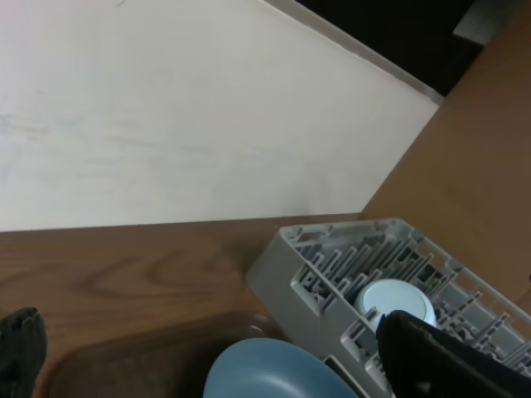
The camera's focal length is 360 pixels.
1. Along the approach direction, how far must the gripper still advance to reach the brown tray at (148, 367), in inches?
8 inches.
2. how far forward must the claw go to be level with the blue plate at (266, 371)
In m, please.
About 0.21 metres.
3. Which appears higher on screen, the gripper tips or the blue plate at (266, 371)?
In the shot, the gripper tips appear higher than the blue plate at (266, 371).
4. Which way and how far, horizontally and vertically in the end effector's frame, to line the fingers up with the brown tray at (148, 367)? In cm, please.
Move 7 centimetres to the left and 25 centimetres down.
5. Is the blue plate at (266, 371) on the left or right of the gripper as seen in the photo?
That's right.
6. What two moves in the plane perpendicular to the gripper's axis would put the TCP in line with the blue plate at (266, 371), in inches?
To center the blue plate at (266, 371) on the tool axis, the gripper moves 2 inches to the right and 11 inches down.
